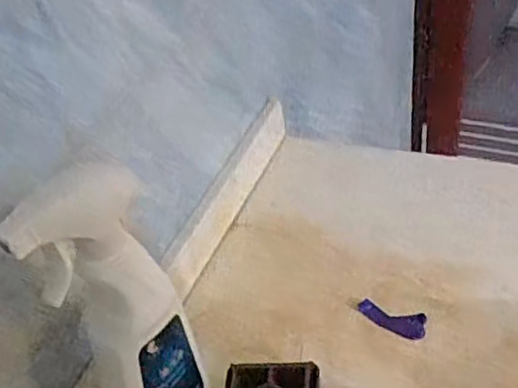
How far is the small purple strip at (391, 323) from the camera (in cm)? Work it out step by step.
Opposite edges: (355, 308), (425, 326)
Actual size ~ 6.9 cm
Apparent size = sqrt((425 - 355)**2 + (326 - 308)**2) = 72 px
Focal length ~ 680 px
Depth = focal length * actual size / apparent size = 680 * 6.9 / 72 = 65.2 cm
